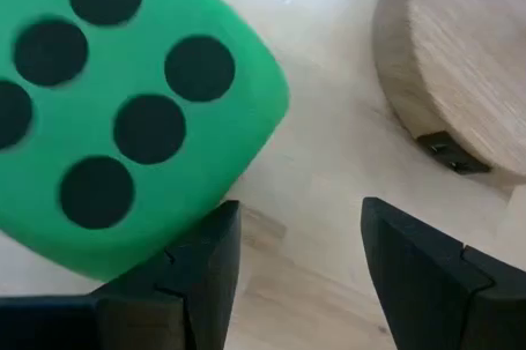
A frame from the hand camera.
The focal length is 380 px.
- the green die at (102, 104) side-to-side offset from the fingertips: Left 5.1 cm
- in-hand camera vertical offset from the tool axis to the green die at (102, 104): Up 3.6 cm
